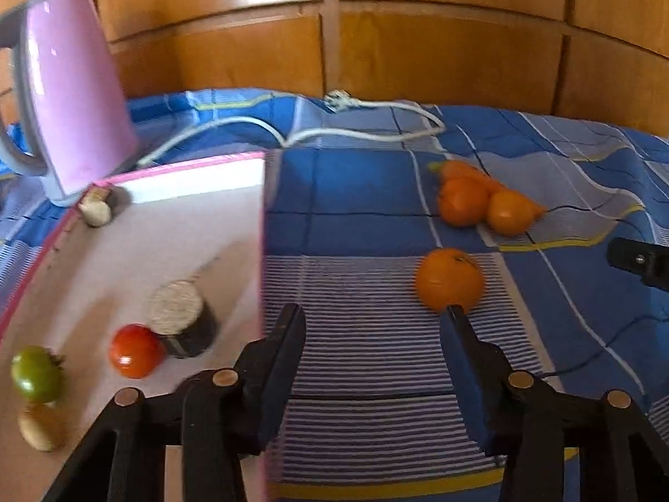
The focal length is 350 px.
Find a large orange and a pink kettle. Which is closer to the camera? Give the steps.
Large orange: at (447, 277), depth ≈ 17.9 cm
Pink kettle: at (80, 135), depth ≈ 25.7 cm
Comparison: 17.9 < 25.7
Closer to the camera: large orange
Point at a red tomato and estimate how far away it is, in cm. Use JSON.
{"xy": [136, 350], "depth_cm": 12.8}
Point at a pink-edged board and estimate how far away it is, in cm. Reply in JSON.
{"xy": [185, 218], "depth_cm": 25.1}
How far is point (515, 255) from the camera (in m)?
0.235
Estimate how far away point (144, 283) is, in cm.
19.2
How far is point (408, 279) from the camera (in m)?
0.214
